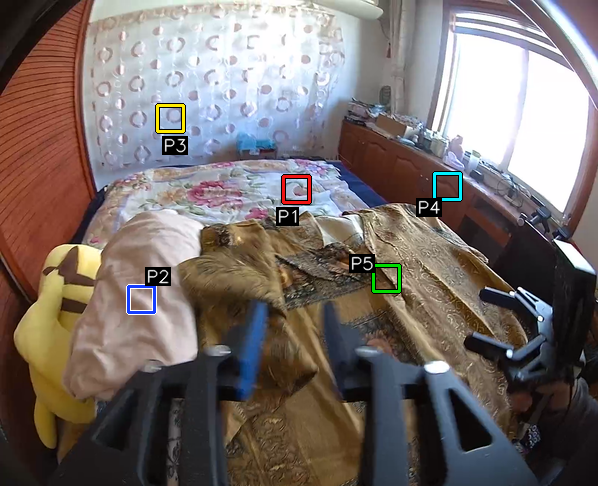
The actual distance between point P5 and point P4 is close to 128.3cm.
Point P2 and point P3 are 181.5cm apart.
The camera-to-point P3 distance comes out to 140.2cm.
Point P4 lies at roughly 117.6cm from the camera.
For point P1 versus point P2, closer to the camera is point P2.
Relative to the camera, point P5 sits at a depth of 30.6cm.
